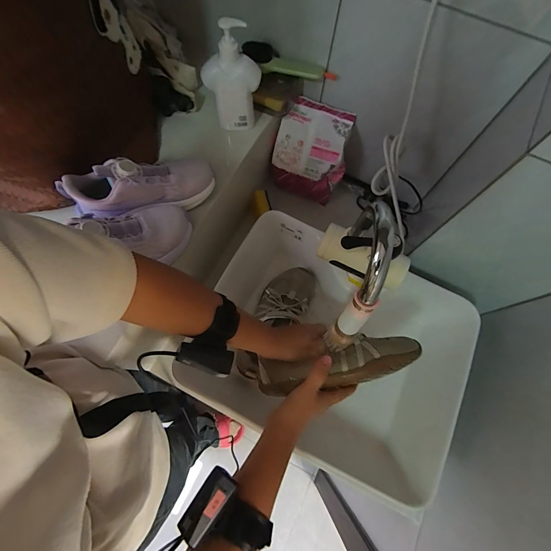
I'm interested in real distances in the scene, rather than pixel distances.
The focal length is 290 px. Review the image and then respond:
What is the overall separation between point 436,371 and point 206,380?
443 mm

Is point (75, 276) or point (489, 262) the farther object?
point (489, 262)

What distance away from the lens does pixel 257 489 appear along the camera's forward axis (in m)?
0.345

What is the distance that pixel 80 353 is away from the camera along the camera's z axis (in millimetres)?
436

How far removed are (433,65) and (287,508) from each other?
1.521 metres

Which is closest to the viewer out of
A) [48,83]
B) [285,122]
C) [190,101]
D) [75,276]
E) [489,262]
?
[75,276]

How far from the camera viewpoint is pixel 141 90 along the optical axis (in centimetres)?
53.3

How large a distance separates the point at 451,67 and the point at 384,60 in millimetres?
109

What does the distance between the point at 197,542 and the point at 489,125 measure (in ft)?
2.437

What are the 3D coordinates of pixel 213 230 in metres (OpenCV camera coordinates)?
(-0.153, -0.112, 0.726)

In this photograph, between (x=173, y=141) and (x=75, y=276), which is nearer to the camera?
(x=75, y=276)

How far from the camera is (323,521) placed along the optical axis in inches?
45.30

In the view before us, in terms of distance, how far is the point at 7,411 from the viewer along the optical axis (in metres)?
0.201

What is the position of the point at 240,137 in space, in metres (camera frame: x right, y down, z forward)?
(-0.072, -0.283, 0.601)

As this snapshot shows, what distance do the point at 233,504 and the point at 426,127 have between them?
69.3 centimetres

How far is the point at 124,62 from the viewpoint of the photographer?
469mm

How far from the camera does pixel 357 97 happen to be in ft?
1.944

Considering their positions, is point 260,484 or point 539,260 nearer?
point 260,484

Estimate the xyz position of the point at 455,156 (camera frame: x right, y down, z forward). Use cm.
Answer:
(36.6, -24.2, 59.4)

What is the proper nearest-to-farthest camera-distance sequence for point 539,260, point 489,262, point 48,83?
point 48,83 → point 539,260 → point 489,262

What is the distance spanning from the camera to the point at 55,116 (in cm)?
39.1

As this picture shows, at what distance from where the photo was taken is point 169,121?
0.603m

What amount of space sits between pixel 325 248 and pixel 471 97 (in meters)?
0.362
